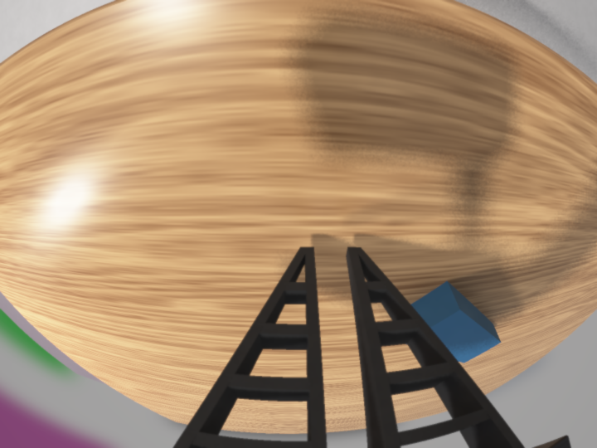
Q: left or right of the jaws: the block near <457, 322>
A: Right
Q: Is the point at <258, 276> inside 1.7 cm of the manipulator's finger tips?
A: No
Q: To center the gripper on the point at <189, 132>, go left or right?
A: Left
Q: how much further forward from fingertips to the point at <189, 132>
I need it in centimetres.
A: ~1 cm
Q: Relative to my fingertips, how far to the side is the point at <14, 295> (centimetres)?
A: 31 cm left
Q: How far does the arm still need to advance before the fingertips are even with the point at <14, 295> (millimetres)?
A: ~5 mm
